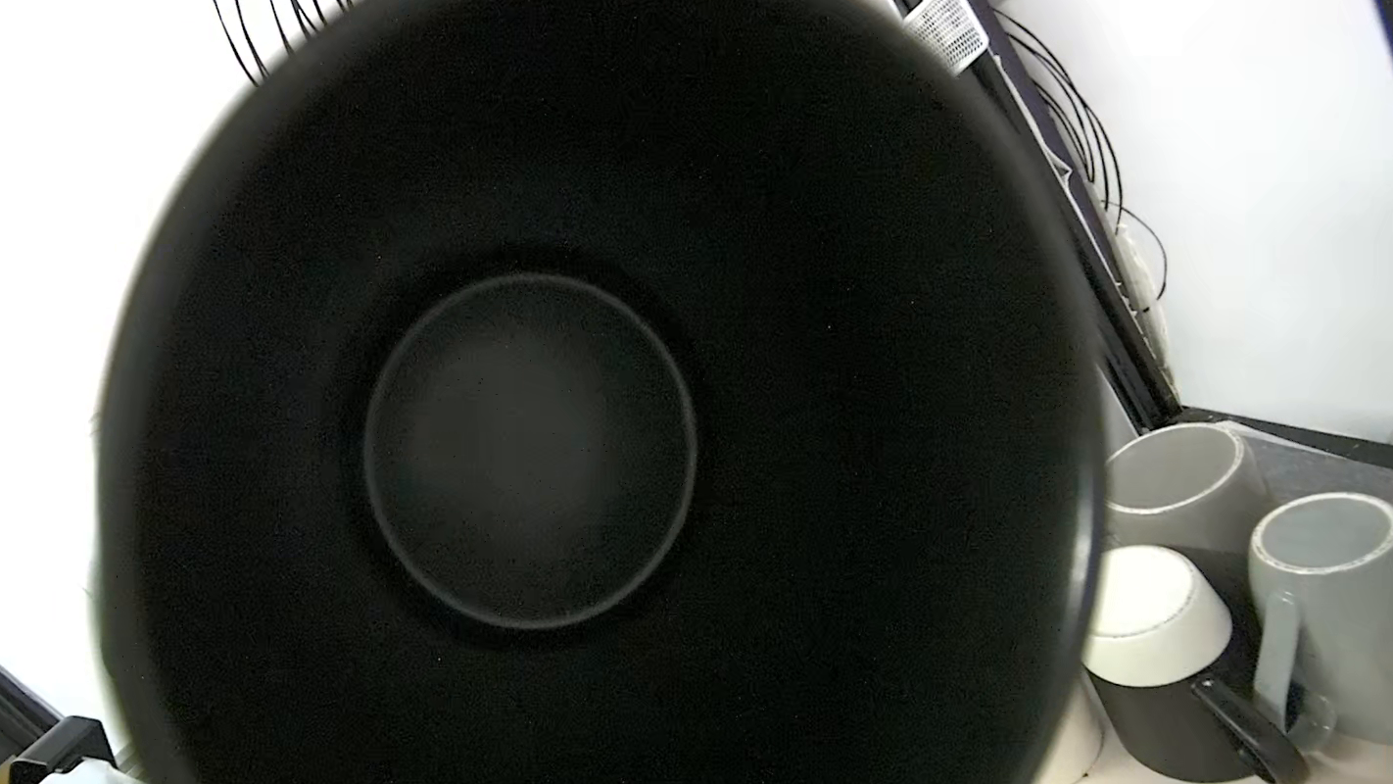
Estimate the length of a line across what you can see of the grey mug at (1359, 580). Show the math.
Actual size ≈ 11.8 cm
Edge pixels: (1355, 494), (1367, 740)
Apparent size = √((1367 - 1355)² + (740 - 494)²) = 246 px
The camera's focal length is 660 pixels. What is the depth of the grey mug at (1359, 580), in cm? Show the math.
Depth = focal length × actual size / apparent size = 660 × 11.8 / 246 = 31.7 cm
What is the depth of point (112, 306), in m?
0.572
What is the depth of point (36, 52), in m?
0.525
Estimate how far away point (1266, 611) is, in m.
0.333
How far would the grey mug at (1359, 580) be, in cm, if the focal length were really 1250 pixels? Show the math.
Depth = focal length × actual size / apparent size = 1250 × 11.8 / 246 = 60.0 cm
